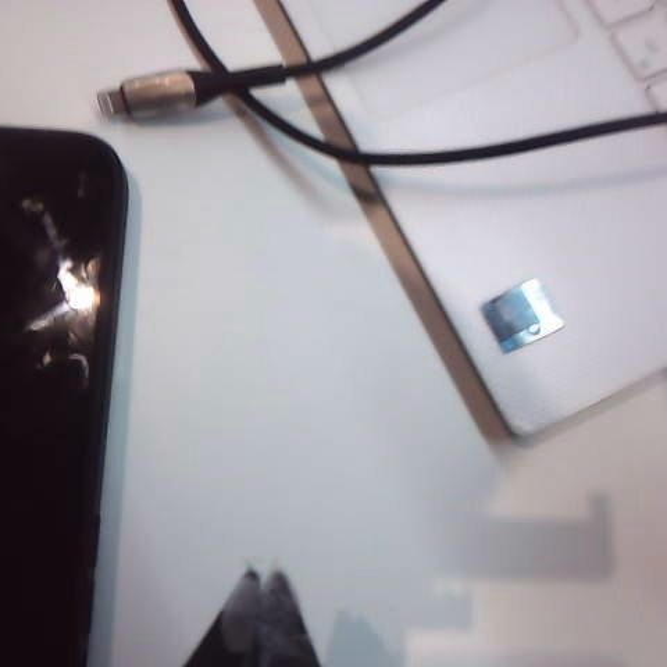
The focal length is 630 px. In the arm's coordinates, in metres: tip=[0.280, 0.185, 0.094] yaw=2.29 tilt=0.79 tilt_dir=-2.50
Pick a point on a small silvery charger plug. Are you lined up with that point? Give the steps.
Small silvery charger plug: at (147, 96)
Spot straight below the gripper: (265, 542)
Gap right in the image ~ -0.036 m
Gap up in the image ~ 0.114 m
Image right, in the arm's axes = (cos(yaw), sin(yaw)) = (cos(2.29), sin(2.29)) = (-0.659, 0.752)
Image up, in the arm's axes = (-sin(yaw), cos(yaw)) = (-0.752, -0.659)
Move = gap right * image right + gap up * image up = -0.036 * (-0.659, 0.752) + 0.114 * (-0.752, -0.659) = (-0.062, -0.102) m
Target = tip + move = (0.280, 0.185) + (-0.062, -0.102) = (0.218, 0.083) m
Length of the move = sqrt((-0.062)**2 + (-0.102)**2) = 0.119 m
Lined up (within 0.02 m)? 0.119 >= 0.02, so no
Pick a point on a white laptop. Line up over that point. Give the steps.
White laptop: at (534, 236)
Spot straight below the gripper: (265, 542)
Gap right in the image ~ 0.069 m
Gap up in the image ~ 0.079 m
Image right, in the arm's axes = (cos(yaw), sin(yaw)) = (cos(2.29), sin(2.29)) = (-0.659, 0.752)
Image up, in the arm's axes = (-sin(yaw), cos(yaw)) = (-0.752, -0.659)
Move = gap right * image right + gap up * image up = 0.069 * (-0.659, 0.752) + 0.079 * (-0.752, -0.659) = (-0.105, 0.000) m
Target = tip + move = (0.280, 0.185) + (-0.105, 0.000) = (0.175, 0.185) m
Length of the move = sqrt((-0.105)**2 + 0.000**2) = 0.105 m
Already lined up (within 0.02 m)? 0.105 >= 0.02, so no
